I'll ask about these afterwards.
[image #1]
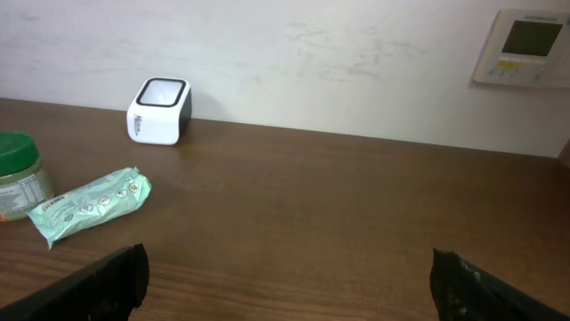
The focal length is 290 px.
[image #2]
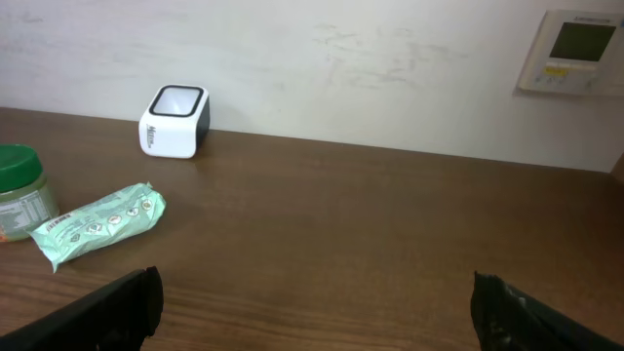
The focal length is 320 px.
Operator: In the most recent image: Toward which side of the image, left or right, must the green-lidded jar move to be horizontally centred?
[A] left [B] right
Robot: [B] right
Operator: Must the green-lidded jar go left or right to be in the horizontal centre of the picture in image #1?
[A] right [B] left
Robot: [A] right
